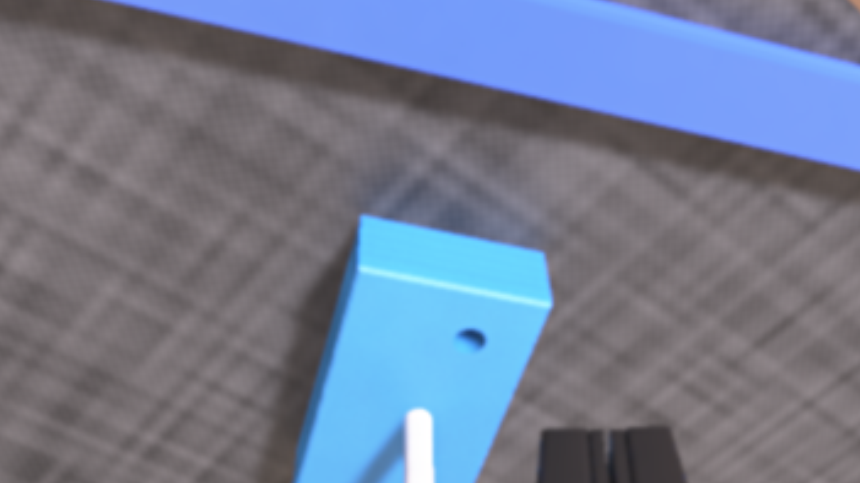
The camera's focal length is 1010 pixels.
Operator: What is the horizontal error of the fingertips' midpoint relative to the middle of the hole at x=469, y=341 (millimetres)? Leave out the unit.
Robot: 31
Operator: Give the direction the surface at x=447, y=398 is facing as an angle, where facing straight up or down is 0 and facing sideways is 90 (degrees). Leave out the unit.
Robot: 0
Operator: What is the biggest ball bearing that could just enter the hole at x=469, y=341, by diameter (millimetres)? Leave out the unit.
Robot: 6
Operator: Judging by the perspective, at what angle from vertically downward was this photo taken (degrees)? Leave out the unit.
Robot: 36
